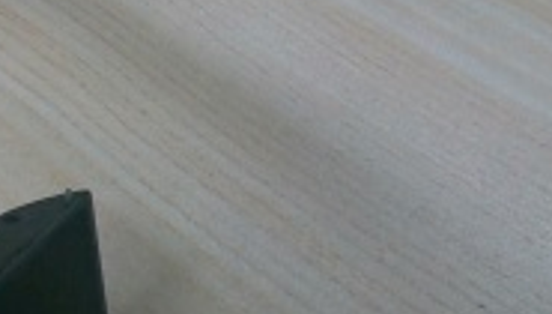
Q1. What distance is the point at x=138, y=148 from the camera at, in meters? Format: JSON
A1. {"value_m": 0.115}

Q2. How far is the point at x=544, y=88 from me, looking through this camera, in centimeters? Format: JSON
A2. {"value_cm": 11.3}

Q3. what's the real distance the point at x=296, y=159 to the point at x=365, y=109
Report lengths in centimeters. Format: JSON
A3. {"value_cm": 1.6}

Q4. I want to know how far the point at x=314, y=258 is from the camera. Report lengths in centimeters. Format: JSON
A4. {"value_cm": 10.2}

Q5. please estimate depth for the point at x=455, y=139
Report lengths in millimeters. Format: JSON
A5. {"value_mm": 110}

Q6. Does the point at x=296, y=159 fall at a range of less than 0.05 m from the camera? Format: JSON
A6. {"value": false}

